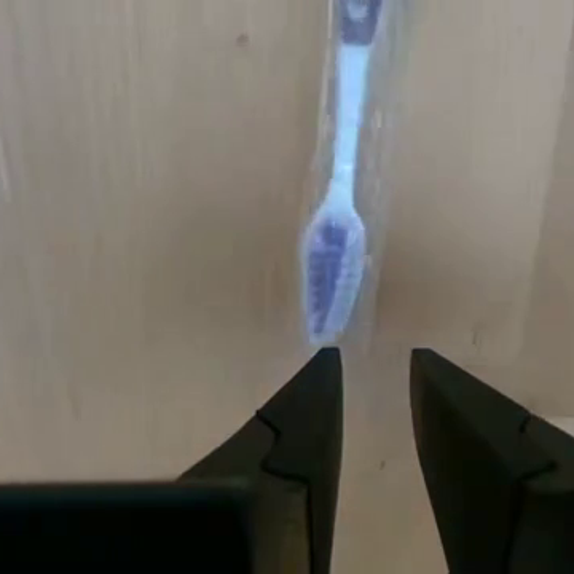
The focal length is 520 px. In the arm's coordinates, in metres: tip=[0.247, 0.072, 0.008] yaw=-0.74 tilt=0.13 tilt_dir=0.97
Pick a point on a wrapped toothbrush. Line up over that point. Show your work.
Wrapped toothbrush: pixel (338, 239)
Going straight down, the gripper lands at: (377, 344)
Gap right in the image: about -0.009 m
Gap up in the image: about 0.025 m
Image right, in the arm's axes = (cos(yaw), sin(yaw)) = (cos(-0.74), sin(-0.74)) = (0.738, -0.674)
Image up, in the arm's axes = (-sin(yaw), cos(yaw)) = (0.674, 0.738)
Move = gap right * image right + gap up * image up = -0.009 * (0.738, -0.674) + 0.025 * (0.674, 0.738) = (0.010, 0.025) m
Goal = tip + move = (0.247, 0.072) + (0.010, 0.025) = (0.257, 0.097) m
Distance to move = sqrt(0.010^2 + 0.025^2) = 0.027 m
Lined up before moving (within 0.02 m)? 0.027 >= 0.02, so no
